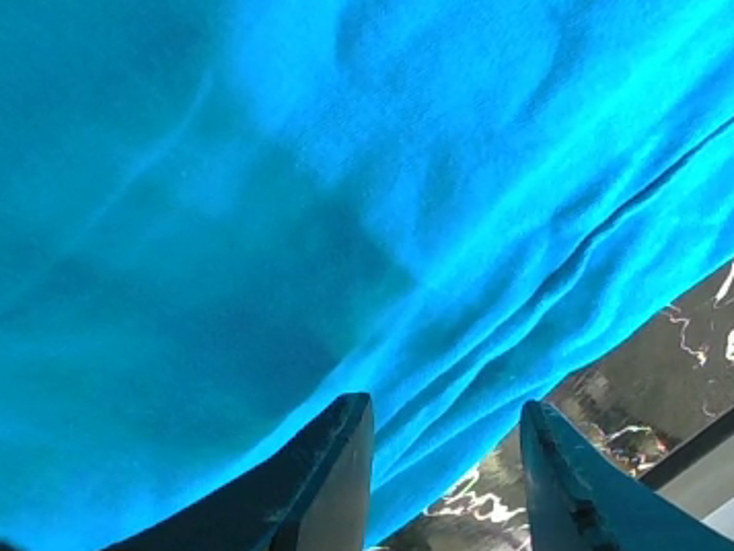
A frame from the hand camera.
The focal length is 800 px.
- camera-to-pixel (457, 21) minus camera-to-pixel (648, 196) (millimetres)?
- Estimated -44 mm.
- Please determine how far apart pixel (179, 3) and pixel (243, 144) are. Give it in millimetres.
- My estimate is 25 mm.
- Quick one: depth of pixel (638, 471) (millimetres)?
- Approximately 339 mm.
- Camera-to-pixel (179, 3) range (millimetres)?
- That's 95 mm.
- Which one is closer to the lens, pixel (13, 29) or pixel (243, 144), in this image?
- Should be pixel (13, 29).
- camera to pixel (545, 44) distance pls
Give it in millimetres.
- That's 121 mm.
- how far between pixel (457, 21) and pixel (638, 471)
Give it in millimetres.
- Approximately 277 mm.
